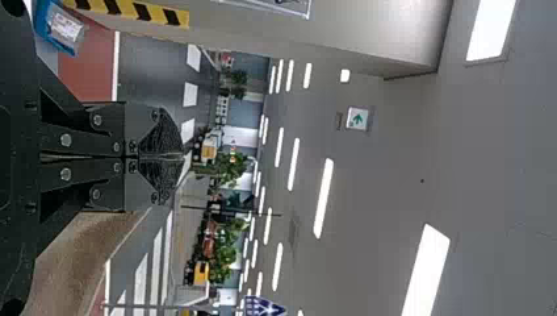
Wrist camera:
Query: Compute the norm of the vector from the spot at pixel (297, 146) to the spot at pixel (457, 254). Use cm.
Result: 504 centimeters.
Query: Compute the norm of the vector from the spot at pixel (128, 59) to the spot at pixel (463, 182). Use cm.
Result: 334 centimeters.
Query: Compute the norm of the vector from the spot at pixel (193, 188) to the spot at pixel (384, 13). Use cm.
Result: 775 centimeters.
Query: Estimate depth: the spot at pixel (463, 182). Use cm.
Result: 185 centimeters.
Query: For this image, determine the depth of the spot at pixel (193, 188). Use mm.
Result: 8743 millimeters.
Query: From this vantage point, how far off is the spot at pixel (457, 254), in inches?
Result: 72 inches.
